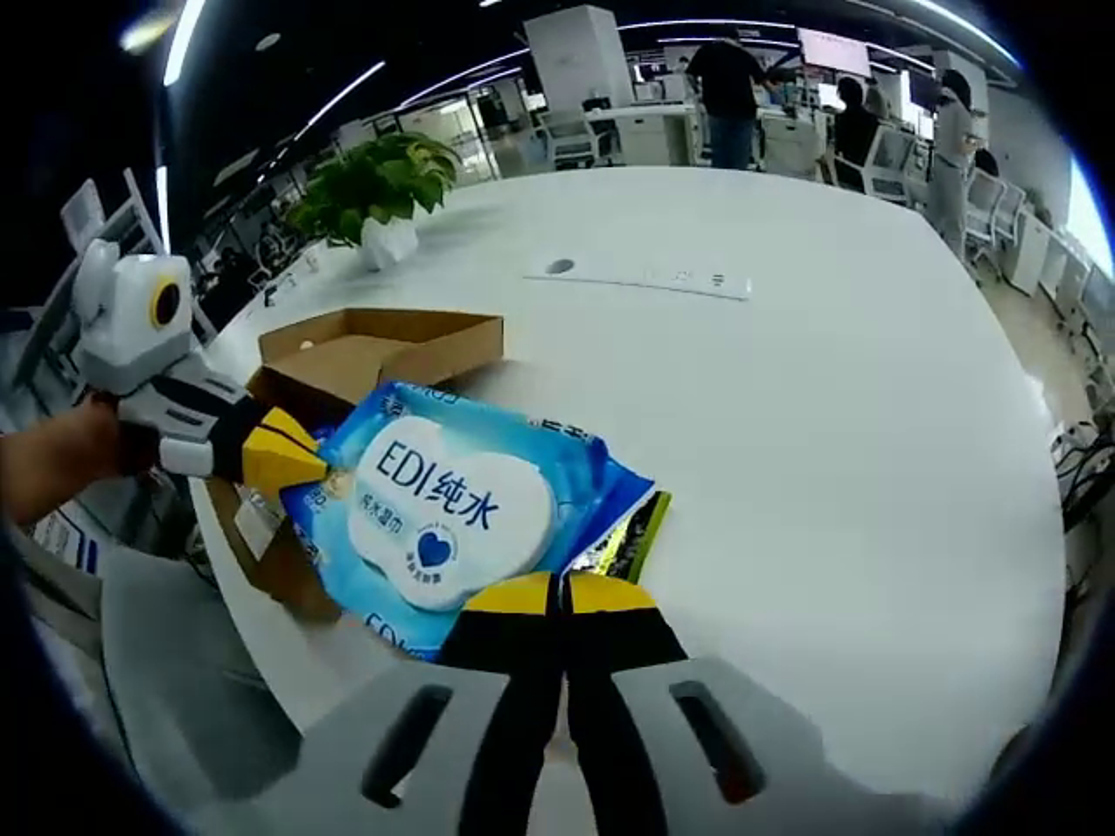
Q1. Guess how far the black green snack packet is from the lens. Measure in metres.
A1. Looks like 0.209 metres.

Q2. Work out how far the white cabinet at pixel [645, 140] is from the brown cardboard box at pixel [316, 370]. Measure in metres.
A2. It comes to 3.073 metres.

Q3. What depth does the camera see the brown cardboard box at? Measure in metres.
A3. 0.321 metres.

